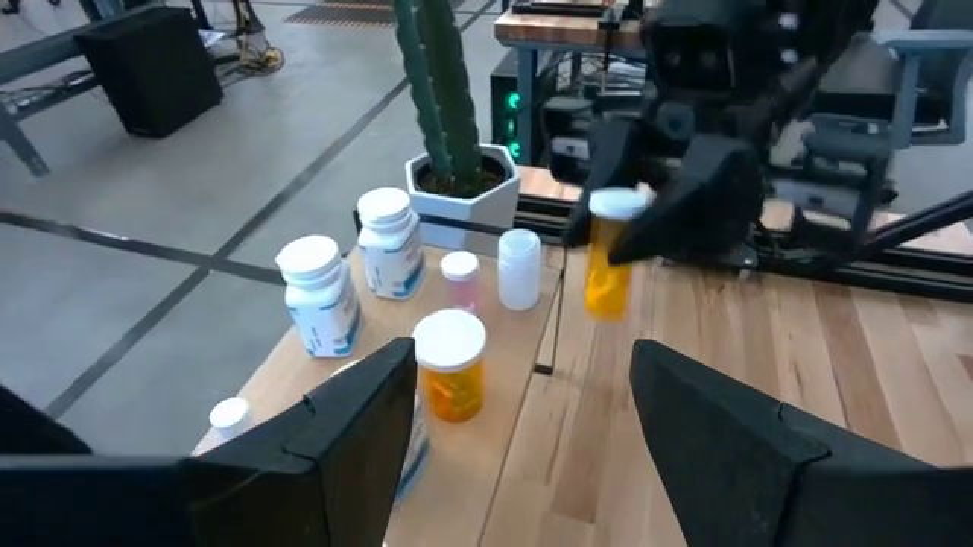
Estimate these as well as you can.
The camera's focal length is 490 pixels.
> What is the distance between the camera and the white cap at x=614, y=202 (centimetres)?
22.8cm
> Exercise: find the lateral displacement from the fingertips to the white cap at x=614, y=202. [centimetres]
Right: 4.7cm
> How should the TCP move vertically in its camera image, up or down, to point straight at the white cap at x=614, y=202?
Up
